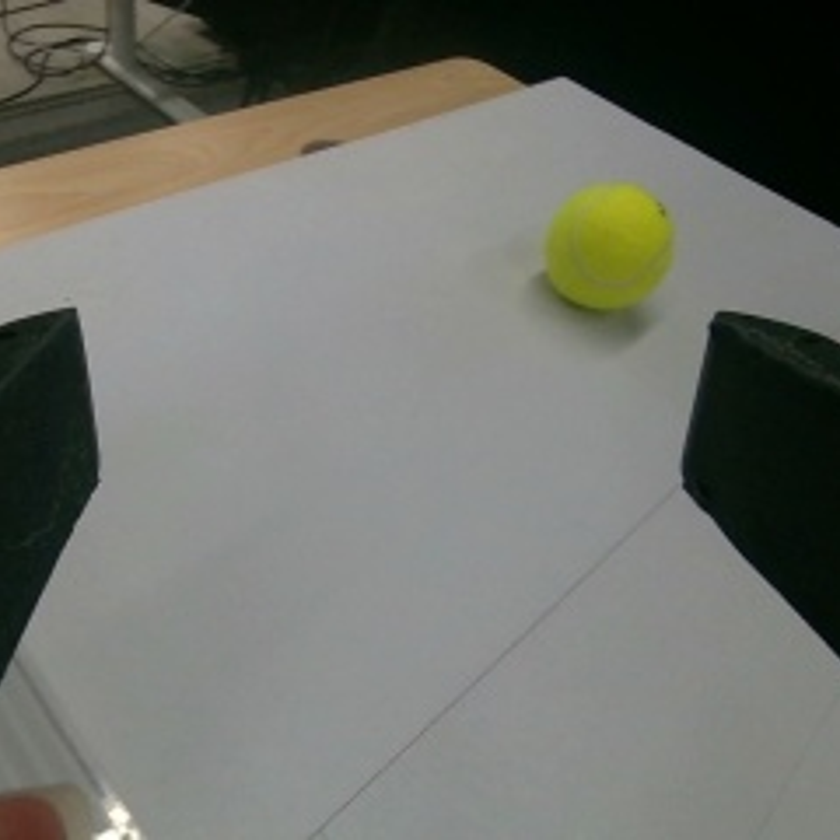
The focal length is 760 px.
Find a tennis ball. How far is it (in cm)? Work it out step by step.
Location: (607, 246)
Endpoints: (610, 183), (610, 309)
Apparent size = 309 - 183 = 126 px
Actual size ~ 6.4 cm
Distance from the camera = focal length * actual size / apparent size = 760 * 6.4 / 126 = 38.6 cm
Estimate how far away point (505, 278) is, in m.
0.428
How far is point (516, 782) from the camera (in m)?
0.232
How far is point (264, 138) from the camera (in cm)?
53.8
